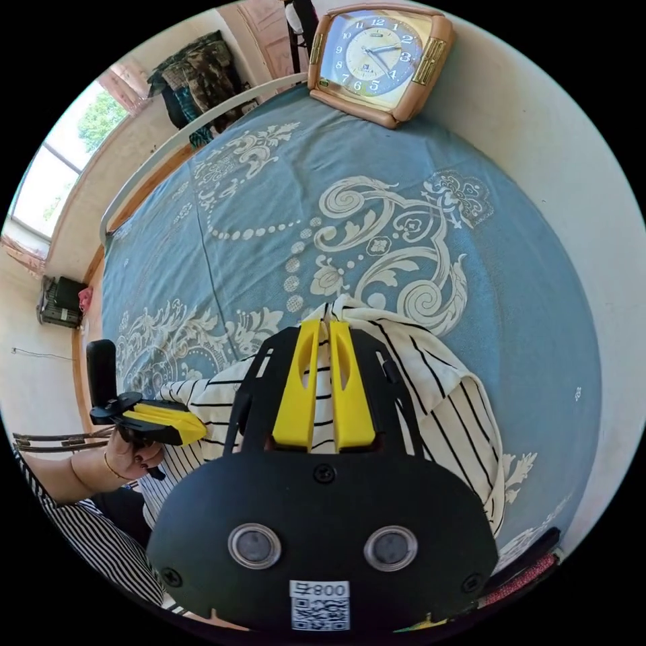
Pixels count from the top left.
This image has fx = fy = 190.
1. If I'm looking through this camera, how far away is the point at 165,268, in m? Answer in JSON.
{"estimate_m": 0.298}
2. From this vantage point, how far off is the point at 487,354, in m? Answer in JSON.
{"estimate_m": 0.184}
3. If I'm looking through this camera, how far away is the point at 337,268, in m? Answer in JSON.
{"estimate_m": 0.235}
